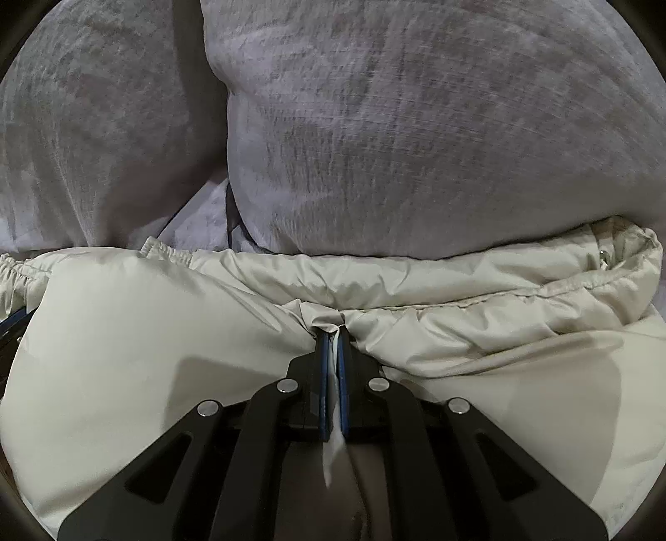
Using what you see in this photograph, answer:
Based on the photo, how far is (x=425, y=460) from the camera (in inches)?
1.91

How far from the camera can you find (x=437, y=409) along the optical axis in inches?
2.80

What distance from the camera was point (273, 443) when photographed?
5.6 cm

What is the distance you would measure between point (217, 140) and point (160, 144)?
5.3 centimetres

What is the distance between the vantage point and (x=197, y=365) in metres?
0.11

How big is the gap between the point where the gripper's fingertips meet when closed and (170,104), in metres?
0.22

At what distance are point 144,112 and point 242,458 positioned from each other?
0.24 metres

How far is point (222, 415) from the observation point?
0.07m

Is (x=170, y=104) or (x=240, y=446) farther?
(x=170, y=104)

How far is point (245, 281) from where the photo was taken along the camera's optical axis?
0.15m

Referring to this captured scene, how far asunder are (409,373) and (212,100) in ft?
0.80

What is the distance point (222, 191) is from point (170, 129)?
7.9 cm

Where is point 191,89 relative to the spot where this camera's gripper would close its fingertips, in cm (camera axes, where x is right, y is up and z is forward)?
(-12.0, 18.9, 2.1)

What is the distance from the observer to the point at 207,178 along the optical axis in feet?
0.71

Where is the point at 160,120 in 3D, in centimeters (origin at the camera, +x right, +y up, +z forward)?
(-14.5, 12.8, 15.2)

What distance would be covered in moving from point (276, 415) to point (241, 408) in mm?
16

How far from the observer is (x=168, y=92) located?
141 mm

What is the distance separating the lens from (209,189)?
0.708 ft

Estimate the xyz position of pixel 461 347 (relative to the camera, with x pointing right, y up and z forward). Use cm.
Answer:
(5.7, -3.4, 10.2)

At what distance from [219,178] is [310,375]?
0.677 ft

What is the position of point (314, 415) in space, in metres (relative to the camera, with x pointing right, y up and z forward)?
(-0.006, -0.044, 0.071)
